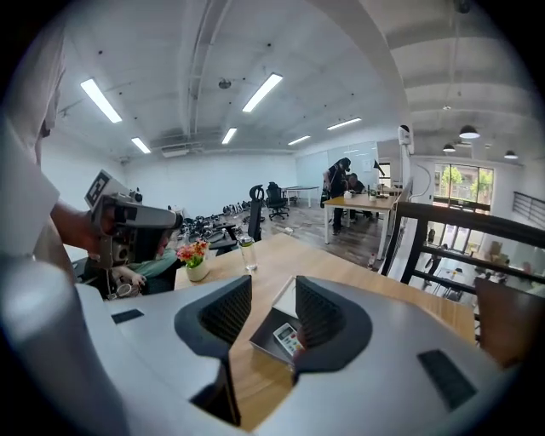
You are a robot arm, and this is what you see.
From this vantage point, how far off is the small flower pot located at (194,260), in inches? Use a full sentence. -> The camera sees the small flower pot located at (194,260) at a depth of 22.3 inches.
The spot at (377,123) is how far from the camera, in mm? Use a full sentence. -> The spot at (377,123) lies at roughly 3131 millimetres from the camera.
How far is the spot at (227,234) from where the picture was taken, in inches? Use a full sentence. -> From the lens, the spot at (227,234) is about 125.9 inches away.
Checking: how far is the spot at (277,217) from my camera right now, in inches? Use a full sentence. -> Along the camera's viewing axis, the spot at (277,217) is 165.9 inches out.
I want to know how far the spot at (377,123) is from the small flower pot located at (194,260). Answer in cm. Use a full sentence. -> Measured point to point, the spot at (377,123) and the small flower pot located at (194,260) are 588.2 centimetres apart.
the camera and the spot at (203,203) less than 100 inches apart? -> No.
